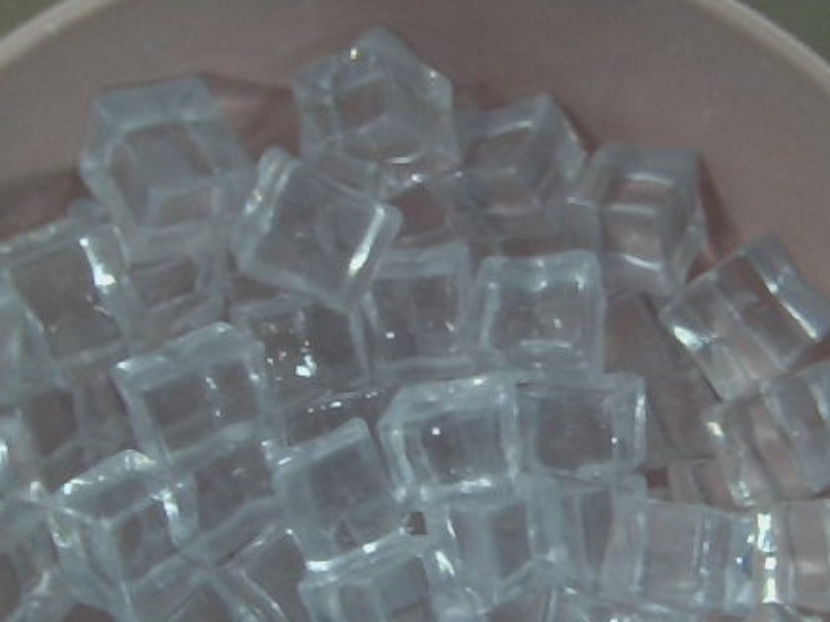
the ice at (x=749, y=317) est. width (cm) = 3.0
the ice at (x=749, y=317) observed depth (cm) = 19.7
